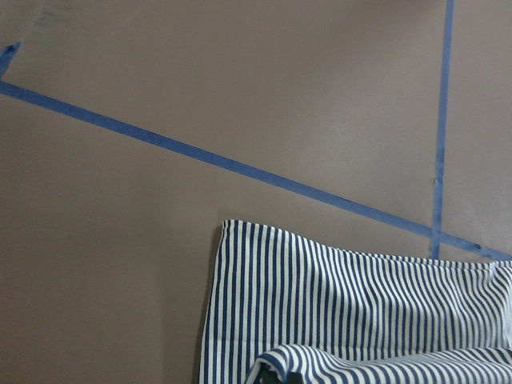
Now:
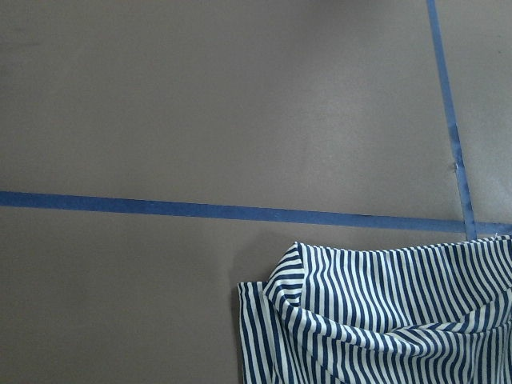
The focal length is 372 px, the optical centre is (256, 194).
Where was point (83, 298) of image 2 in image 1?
[95, 198]
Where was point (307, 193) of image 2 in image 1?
[300, 167]
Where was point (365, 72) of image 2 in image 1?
[375, 85]
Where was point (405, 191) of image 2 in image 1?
[385, 189]
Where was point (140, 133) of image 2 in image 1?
[174, 84]
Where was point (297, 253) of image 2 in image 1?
moved
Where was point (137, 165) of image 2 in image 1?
[165, 108]
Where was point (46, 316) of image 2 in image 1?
[62, 203]
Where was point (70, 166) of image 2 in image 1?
[112, 94]
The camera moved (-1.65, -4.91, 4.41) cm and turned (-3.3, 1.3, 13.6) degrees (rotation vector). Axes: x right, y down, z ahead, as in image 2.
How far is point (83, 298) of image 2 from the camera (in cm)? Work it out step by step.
In image 1: (95, 198)
Lens distortion: small
With the camera's turn undone = (95, 198) rotated by (3.3, -1.3, -13.6) degrees = (88, 216)
Disparity in y = 216 - 298 = -82 px
Pixels from centre = 216 - 194 = 22 px
Depth = (focal length * move down - pixels from centre * move ahead) / disparity = (372 * (-4.91) - 22 * 4.41) / (-82) = (-1826.52 - 97.02) / (-82) = -1923.54 / (-82) = 23.5 cm
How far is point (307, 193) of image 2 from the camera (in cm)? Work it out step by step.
In image 1: (300, 167)
Lens distortion: small
With the camera's turn undone = (300, 167) rotated by (3.3, -1.3, -13.6) degrees = (282, 137)
Disparity in y = 137 - 193 = -56 px
Pixels from centre = 137 - 194 = -57 px
Depth = (focal length * move down - pixels from centre * move ahead) / disparity = (372 * (-4.91) - (-57) * 4.41) / (-56) = (-1826.52 - (-251.37)) / (-56) = -1575.15 / (-56) = 28.1 cm
